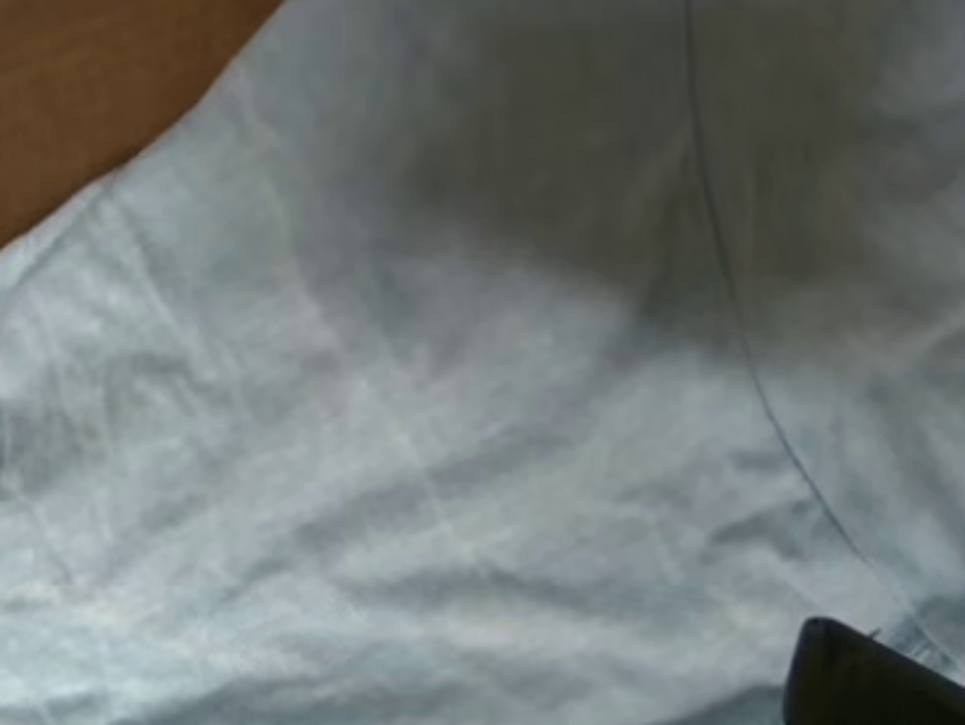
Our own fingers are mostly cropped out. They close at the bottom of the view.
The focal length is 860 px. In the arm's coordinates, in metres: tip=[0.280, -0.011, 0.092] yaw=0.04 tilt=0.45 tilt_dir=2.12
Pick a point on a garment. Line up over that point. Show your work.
Garment: at (615, 330)
Spot straight below the gripper: (464, 517)
Offset right in the picture: about 0.032 m
Offset up in the picture: about 0.043 m
Picture right, in the arm's axes = (cos(yaw), sin(yaw)) = (cos(0.04), sin(0.04)) = (0.999, 0.040)
Picture up, in the arm's axes = (-sin(yaw), cos(yaw)) = (-0.040, 0.999)
Move = offset right * picture right + offset up * picture up = 0.032 * (0.999, 0.040) + 0.043 * (-0.040, 0.999) = (0.030, 0.044) m
Goal = tip + move = (0.280, -0.011) + (0.030, 0.044) = (0.310, 0.033) m
Distance to move = sqrt(0.030^2 + 0.044^2) = 0.053 m
Lined up before moving (within 0.02 m)? 0.053 >= 0.02, so no
